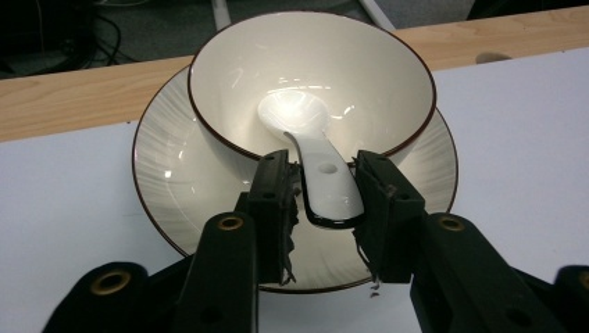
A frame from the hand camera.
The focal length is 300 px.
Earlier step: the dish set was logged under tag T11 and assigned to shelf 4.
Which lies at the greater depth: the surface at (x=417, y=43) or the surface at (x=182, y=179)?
the surface at (x=417, y=43)
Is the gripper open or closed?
Partly open
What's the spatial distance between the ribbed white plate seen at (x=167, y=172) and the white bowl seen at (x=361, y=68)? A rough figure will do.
approx. 12 centimetres
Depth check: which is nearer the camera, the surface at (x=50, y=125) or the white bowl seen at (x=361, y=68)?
the white bowl seen at (x=361, y=68)
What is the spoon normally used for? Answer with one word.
Eating
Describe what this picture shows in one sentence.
A dark gripper has its jaws on either side of the handle of a white spoon, which rests in a cream bowl on top of a larger plate with a dark rim.
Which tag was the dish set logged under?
Tag T11
